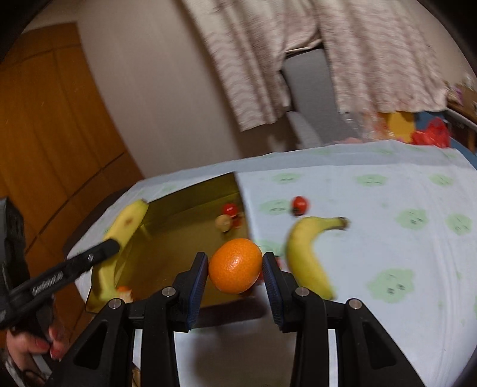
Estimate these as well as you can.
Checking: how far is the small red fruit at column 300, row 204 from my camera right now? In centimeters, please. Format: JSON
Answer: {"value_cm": 26.9}
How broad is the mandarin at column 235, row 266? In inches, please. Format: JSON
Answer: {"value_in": 1.5}
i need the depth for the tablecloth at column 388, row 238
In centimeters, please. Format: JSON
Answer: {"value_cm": 17.7}
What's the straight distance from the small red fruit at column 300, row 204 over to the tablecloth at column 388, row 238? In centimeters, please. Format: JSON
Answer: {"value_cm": 14.5}
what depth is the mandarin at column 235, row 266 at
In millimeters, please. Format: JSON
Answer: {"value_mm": 108}
